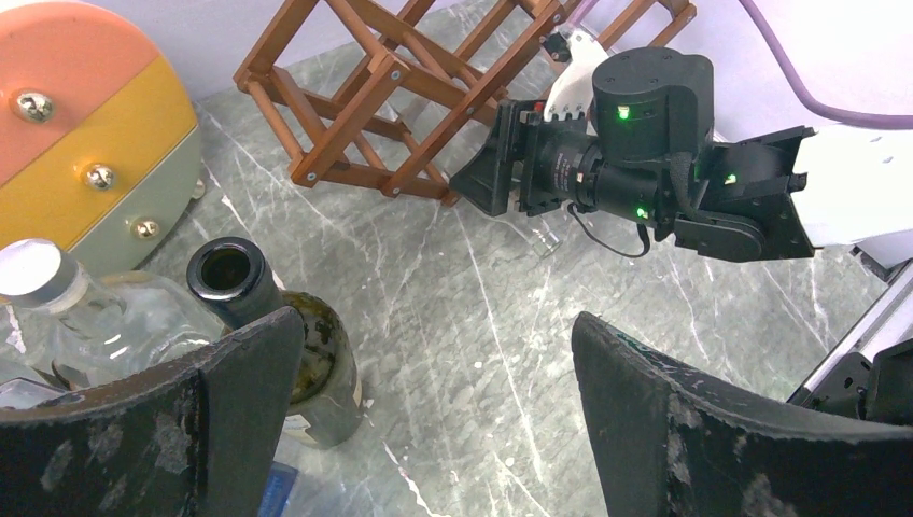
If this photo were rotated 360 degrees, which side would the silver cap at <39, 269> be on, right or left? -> left
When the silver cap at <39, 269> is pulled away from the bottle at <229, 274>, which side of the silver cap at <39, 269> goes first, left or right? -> left
